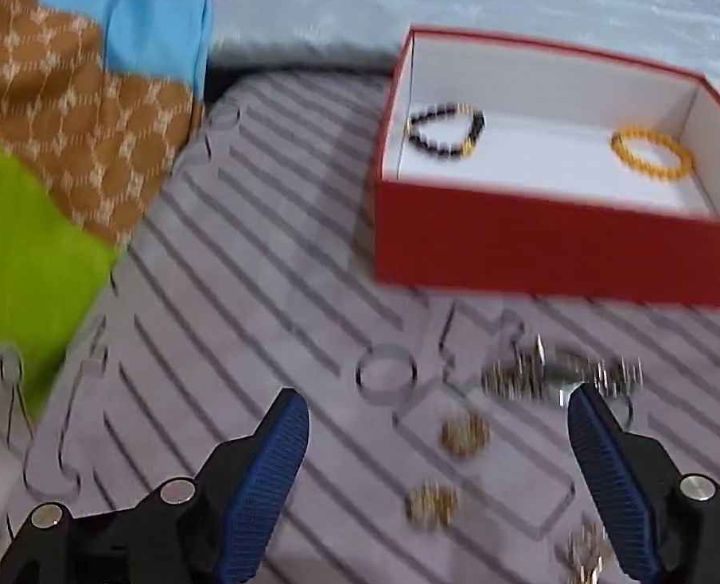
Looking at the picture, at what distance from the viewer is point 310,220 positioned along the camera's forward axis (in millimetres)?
264

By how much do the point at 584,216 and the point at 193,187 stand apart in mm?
222

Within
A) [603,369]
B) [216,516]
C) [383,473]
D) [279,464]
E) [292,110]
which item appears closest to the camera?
[216,516]

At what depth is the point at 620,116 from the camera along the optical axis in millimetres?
315

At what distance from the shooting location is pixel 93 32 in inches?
11.77

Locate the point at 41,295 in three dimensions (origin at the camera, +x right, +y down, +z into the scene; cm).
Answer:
(-17.7, 0.4, 22.9)

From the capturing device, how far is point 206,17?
1.217 ft

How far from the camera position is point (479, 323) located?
221 mm

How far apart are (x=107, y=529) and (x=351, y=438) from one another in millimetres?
122

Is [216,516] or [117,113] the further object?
[117,113]

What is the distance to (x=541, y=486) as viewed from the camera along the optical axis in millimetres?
171

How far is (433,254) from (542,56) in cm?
19.3

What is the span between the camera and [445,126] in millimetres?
323

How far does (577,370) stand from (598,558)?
0.278ft

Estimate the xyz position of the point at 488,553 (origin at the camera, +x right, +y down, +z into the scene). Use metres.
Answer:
(0.044, 0.097, 0.157)

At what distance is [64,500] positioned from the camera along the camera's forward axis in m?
0.166

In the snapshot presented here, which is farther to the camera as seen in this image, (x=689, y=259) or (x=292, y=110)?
(x=292, y=110)

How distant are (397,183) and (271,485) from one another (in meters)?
0.128

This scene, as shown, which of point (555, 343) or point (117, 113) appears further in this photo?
point (117, 113)

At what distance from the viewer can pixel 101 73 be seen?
0.318 metres

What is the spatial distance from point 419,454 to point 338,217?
137 millimetres

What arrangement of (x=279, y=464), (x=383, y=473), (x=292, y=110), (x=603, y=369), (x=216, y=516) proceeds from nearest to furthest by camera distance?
(x=216, y=516) → (x=279, y=464) → (x=383, y=473) → (x=603, y=369) → (x=292, y=110)

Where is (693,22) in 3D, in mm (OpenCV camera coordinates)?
(423, -353, 456)
